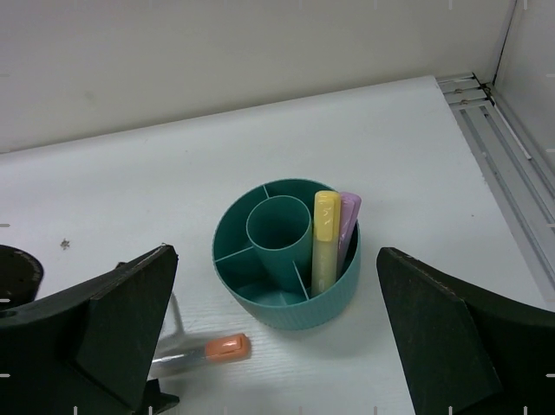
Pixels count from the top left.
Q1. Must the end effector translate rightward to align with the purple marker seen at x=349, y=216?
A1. Yes

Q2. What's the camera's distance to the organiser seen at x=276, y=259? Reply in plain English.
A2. I'd say 12.2 in.

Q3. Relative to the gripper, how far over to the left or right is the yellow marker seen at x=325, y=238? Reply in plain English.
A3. Close to 1.8 in to the right.

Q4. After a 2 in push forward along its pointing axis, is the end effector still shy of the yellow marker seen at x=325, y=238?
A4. Yes

